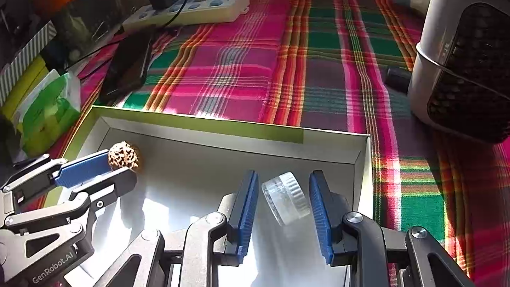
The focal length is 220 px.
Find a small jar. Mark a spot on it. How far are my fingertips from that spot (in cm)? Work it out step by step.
Where the fingertips would meet: pixel (283, 181), depth ≈ 12.9 cm
Small jar: pixel (287, 198), depth ≈ 10.8 cm
Forward = object depth - fingertip depth = 10.8 - 12.9 = -2.1 cm
Right of the fingertips ≈ 0.2 cm
Down from the fingertips ≈ 0.3 cm
Straight-line distance = √(forward² + right² + down²) = √((-2.1)² + 0.2² + 0.3²) = 2.1 cm
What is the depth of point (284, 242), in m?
0.114
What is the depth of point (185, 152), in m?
0.155
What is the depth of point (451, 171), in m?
0.128
